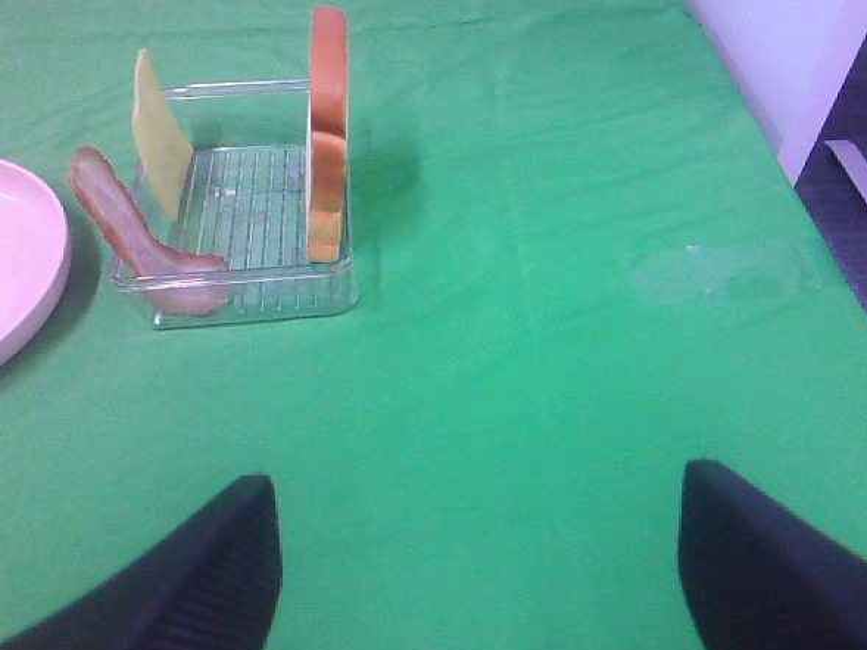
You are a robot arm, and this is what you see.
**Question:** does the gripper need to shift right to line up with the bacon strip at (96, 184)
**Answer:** No

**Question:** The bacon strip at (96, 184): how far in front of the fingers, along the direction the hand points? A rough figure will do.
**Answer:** About 30 cm

